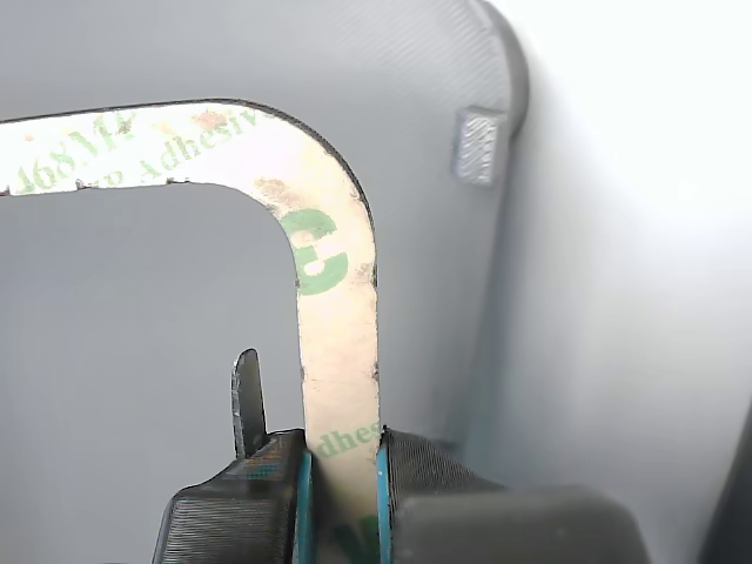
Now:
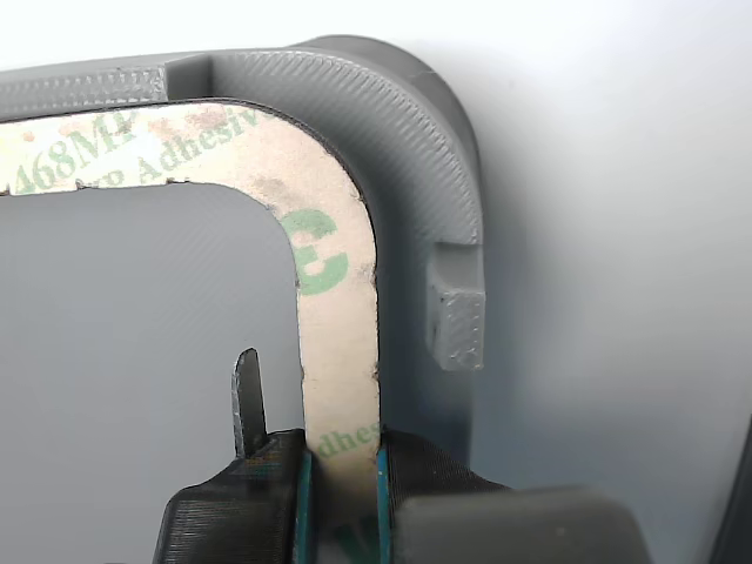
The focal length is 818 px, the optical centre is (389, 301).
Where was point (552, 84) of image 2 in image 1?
[601, 34]
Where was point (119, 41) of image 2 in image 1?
out of view
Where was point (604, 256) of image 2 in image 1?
[632, 189]
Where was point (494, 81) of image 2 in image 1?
[552, 26]
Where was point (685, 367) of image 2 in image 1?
[698, 306]
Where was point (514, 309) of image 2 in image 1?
[549, 225]
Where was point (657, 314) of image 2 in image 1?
[675, 250]
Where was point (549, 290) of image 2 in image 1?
[581, 212]
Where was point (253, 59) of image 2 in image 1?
out of view
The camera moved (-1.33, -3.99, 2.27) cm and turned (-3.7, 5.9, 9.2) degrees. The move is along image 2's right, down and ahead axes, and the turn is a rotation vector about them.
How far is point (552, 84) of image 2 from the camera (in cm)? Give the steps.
In image 1: (601, 34)
Lens distortion: too large to triangulate
Estimated depth: about 16.8 cm
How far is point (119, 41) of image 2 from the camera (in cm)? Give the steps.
In image 1: out of view, so can't triangulate
Estimated depth: about 17.2 cm
